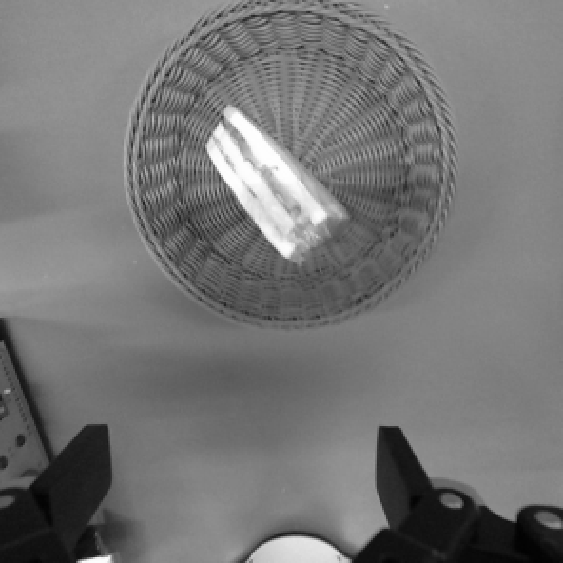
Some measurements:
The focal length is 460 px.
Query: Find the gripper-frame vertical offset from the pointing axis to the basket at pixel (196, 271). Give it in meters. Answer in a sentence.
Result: That's 0.021 m up, gripper frame.
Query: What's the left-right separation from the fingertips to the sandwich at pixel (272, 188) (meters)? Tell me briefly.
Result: About 0.007 m to the right.
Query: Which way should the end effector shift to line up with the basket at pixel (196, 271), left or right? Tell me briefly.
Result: My answer: left.
